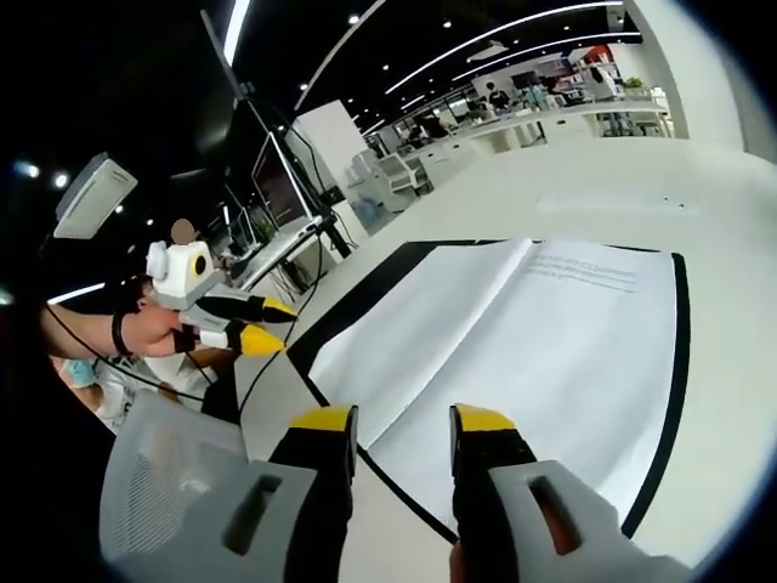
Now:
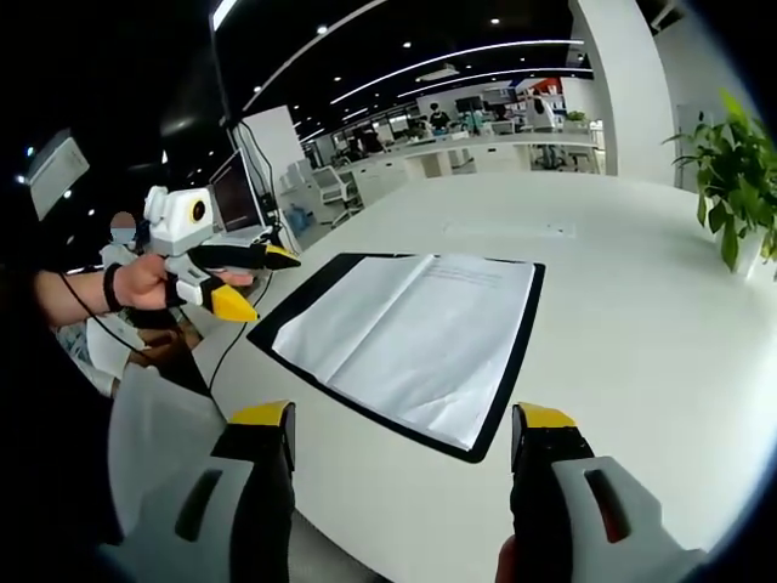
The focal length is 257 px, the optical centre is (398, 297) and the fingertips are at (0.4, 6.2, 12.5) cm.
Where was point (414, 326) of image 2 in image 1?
[523, 347]
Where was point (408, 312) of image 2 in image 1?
[511, 326]
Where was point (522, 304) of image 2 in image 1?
[672, 317]
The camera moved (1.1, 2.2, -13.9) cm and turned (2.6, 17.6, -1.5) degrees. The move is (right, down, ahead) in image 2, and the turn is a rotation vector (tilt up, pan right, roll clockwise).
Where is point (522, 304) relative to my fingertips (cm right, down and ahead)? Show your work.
In image 1: (672, 317)
Lens distortion: too large to triangulate
Estimated depth ≈ 31.2 cm
Right of the camera ≈ 16.4 cm
Down from the camera ≈ 0.9 cm
Offset = (right, down, depth) - fingertips = (16.4, 0.9, 31.2) - (0.4, 6.2, 12.5) = (16.0, -5.3, 18.7) cm
Would closing now pinch that exact spot? no
